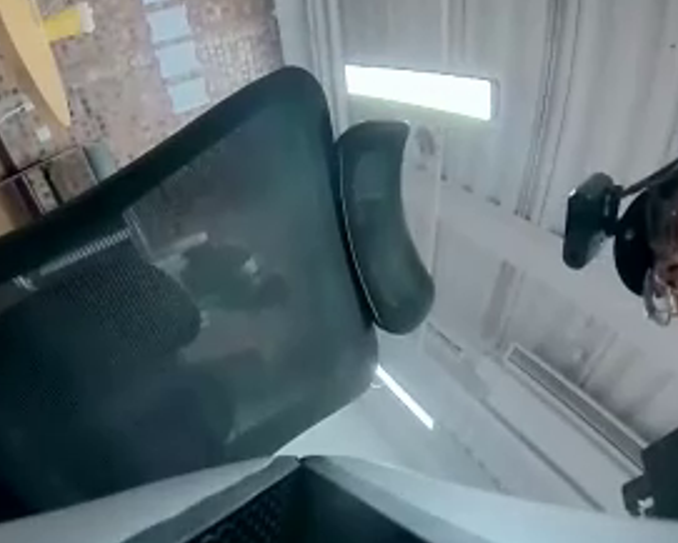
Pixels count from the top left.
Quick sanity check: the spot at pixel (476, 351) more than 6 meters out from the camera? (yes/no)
no
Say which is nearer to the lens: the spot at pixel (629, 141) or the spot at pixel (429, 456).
the spot at pixel (629, 141)
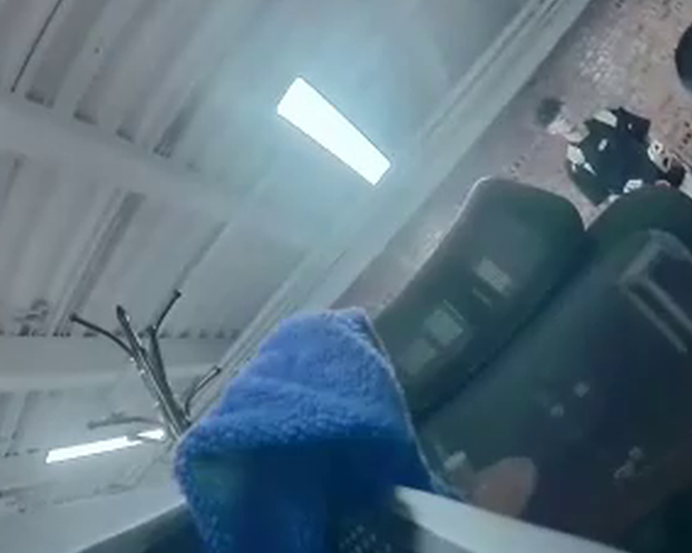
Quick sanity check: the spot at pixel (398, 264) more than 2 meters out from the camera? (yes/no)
yes
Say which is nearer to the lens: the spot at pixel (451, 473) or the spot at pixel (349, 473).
the spot at pixel (349, 473)
